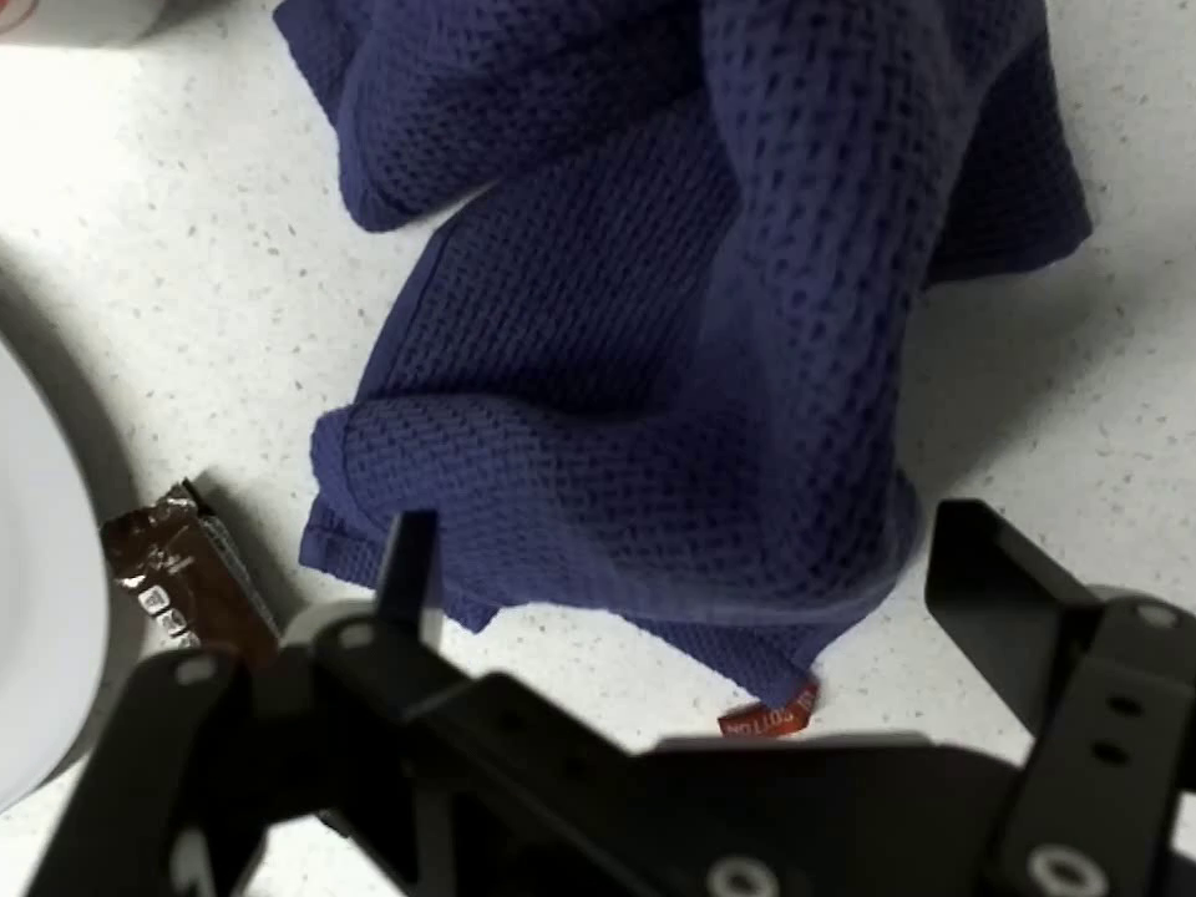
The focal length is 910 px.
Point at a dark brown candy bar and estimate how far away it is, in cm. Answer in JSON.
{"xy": [177, 568], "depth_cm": 27.2}
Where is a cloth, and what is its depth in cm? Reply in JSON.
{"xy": [759, 160], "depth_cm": 13.0}
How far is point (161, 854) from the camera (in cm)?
7.8
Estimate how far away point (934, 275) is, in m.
0.242
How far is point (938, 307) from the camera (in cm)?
25.9
